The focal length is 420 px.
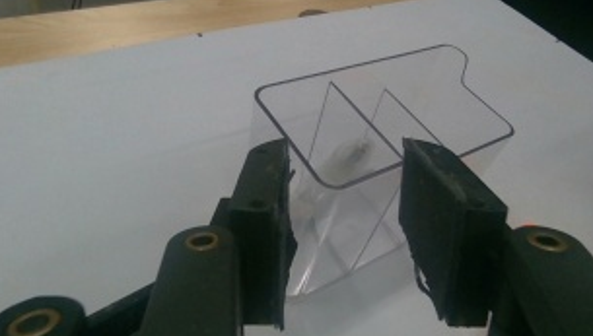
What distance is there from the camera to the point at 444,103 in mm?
246

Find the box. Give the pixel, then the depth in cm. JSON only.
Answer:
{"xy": [436, 96], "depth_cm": 24.9}

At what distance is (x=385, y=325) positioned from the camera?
0.23 metres

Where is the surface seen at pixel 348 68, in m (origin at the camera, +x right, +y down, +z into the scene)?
(0.025, -0.048, 0.204)

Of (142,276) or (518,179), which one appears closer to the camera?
(142,276)

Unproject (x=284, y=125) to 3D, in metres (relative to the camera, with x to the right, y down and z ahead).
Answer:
(-0.006, -0.020, 0.203)

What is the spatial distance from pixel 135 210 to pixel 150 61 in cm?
14.9

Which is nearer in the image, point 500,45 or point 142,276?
point 142,276

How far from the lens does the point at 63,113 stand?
0.29 m

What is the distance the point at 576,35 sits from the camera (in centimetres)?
87.8

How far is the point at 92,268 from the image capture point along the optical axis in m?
0.22

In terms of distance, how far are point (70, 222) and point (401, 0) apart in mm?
464

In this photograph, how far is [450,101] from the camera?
243mm

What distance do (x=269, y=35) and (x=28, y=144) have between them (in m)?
0.22

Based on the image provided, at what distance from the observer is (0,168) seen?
25.4cm

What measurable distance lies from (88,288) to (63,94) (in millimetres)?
158

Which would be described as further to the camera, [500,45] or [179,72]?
[500,45]

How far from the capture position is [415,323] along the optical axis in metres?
0.23
